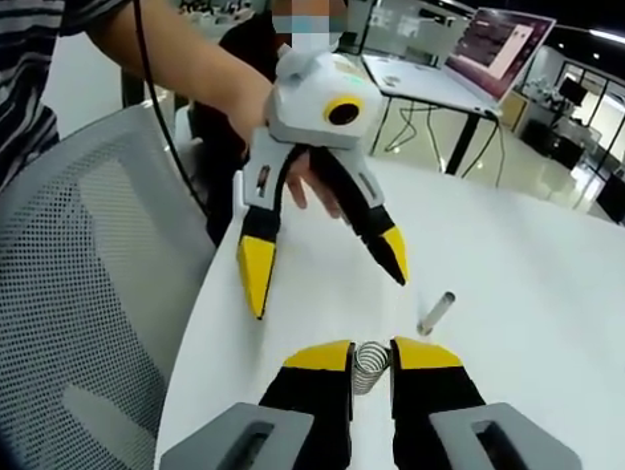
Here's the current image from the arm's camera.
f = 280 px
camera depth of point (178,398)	18.2 cm.
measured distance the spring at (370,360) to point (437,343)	16.8 cm.
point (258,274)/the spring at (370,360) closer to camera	The spring at (370,360).
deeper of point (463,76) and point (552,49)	Point (552,49).
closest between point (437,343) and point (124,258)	Point (124,258).
